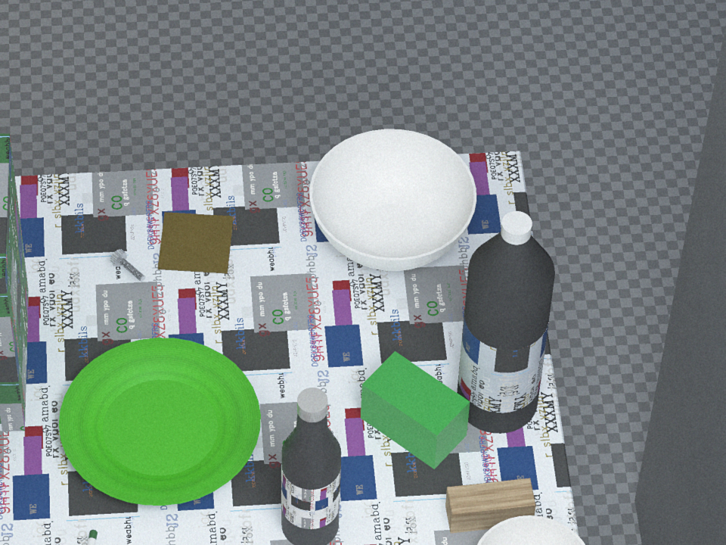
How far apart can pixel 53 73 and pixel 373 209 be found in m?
1.283

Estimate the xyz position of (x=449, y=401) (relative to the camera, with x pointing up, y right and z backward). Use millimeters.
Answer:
(-135, 91, -2955)

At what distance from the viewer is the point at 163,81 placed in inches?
170.89

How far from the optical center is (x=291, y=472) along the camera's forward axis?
2814mm

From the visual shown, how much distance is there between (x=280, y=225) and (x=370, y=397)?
29.0 cm

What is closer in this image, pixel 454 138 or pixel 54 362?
pixel 54 362

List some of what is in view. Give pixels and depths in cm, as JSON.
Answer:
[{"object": "bottle", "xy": [311, 474], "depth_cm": 280.6}, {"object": "block", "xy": [414, 409], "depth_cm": 294.7}]

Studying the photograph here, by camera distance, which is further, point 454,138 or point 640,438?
point 454,138

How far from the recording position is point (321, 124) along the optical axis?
14.097ft

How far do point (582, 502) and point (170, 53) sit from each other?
3.323 feet

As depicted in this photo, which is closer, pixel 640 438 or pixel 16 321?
pixel 16 321

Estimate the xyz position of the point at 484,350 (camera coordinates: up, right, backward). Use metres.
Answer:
(-0.081, 0.125, -2.898)

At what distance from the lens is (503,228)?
278.5 cm

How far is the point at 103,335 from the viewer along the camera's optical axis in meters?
3.073

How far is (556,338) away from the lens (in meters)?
4.067

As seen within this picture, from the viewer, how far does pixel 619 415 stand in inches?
157.10

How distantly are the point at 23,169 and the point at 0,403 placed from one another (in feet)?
4.322

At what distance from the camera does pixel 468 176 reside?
313.3 cm
